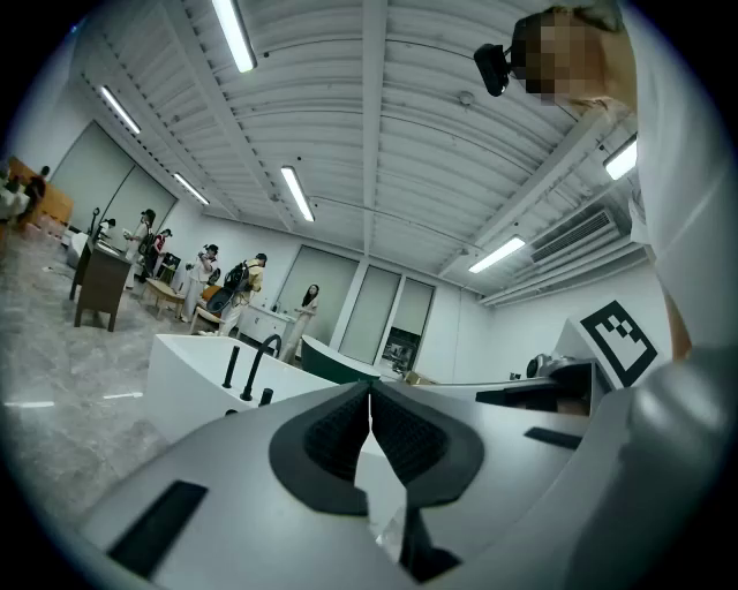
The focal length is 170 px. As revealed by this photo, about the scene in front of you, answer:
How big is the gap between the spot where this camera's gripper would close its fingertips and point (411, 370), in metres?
3.933

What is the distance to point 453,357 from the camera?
345.7 centimetres

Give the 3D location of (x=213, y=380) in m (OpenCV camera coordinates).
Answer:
(-0.683, 0.382, 0.575)

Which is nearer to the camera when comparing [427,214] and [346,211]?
[427,214]

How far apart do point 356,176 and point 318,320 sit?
9.571 ft

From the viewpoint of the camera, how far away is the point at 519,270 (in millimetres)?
2588

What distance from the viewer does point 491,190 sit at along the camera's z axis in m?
1.574

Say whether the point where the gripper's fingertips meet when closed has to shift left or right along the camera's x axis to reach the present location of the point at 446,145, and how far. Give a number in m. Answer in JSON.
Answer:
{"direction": "right", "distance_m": 0.779}

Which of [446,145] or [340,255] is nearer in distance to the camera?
[446,145]

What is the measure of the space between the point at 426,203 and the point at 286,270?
331.9 cm

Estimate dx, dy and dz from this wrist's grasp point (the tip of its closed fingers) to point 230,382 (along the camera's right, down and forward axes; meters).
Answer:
(-0.609, 0.328, 0.486)

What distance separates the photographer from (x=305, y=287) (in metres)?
3.920

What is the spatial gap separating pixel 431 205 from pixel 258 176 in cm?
276.4

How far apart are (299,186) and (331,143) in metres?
0.748

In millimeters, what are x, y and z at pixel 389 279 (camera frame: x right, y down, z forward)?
(494, -360, 3950)

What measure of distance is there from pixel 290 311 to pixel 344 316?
127.4 centimetres

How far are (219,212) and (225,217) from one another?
0.917 ft

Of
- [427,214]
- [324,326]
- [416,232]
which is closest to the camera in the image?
[427,214]

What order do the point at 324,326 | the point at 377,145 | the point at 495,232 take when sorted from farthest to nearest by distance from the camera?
1. the point at 324,326
2. the point at 495,232
3. the point at 377,145

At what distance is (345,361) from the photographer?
245.6 cm

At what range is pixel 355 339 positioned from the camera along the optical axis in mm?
3645

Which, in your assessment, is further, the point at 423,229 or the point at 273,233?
the point at 273,233

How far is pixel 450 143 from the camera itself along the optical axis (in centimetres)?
128.3

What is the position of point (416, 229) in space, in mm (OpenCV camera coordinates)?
(838, -1114, 2798)

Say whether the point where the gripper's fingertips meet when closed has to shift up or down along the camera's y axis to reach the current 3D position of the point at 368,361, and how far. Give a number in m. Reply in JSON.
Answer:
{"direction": "down", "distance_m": 1.354}

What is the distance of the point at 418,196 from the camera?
212.3 centimetres

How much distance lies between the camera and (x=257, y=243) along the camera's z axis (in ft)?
13.273
